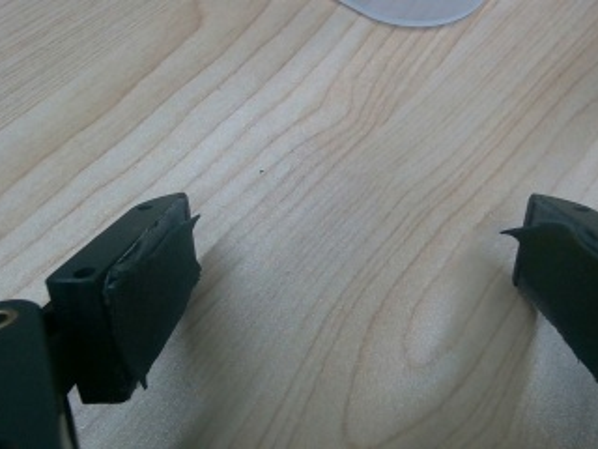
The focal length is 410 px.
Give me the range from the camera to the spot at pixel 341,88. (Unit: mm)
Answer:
About 125 mm
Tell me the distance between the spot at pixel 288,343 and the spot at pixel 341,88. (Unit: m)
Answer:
About 0.078 m
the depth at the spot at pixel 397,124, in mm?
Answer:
About 119 mm
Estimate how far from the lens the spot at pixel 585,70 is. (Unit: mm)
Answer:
About 124 mm
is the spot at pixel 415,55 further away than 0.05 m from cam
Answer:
Yep
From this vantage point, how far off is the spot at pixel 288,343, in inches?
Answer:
About 3.7 in
